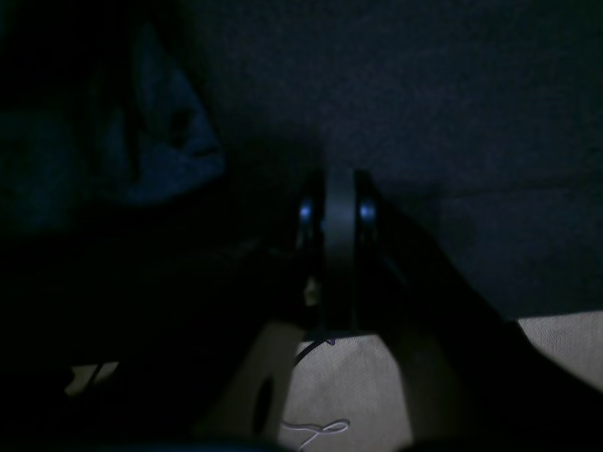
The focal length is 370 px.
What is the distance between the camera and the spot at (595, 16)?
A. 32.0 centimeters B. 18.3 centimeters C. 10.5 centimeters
C
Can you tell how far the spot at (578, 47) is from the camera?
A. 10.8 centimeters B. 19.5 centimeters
A
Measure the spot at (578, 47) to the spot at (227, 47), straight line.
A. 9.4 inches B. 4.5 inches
B
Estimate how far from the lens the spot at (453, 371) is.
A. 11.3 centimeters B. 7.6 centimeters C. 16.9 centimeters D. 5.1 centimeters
D
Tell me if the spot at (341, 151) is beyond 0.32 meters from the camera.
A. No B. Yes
A
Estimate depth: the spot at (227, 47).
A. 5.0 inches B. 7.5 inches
A
